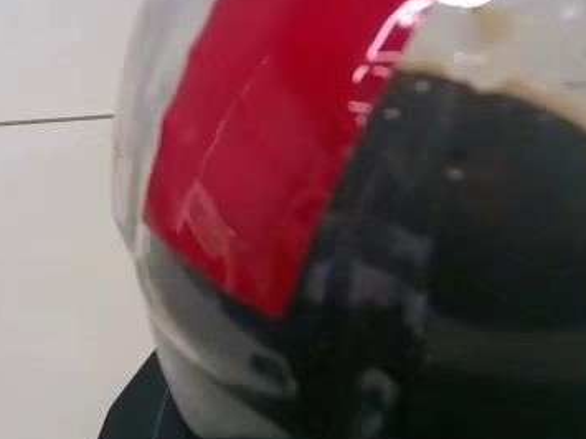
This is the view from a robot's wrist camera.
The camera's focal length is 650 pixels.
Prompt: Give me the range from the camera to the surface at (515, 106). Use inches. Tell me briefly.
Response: The z-distance from the camera to the surface at (515, 106) is 5 inches.

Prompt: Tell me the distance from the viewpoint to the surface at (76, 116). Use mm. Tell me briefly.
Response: The estimated depth of the surface at (76, 116) from the camera is 248 millimetres.

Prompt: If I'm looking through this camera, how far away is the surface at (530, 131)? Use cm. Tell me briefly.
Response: In camera coordinates, the surface at (530, 131) has a depth of 13 centimetres.

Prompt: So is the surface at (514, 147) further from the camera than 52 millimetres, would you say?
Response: Yes

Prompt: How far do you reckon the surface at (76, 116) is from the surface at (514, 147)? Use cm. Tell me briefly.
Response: The surface at (514, 147) lies at a distance from the surface at (76, 116) of about 18 centimetres.

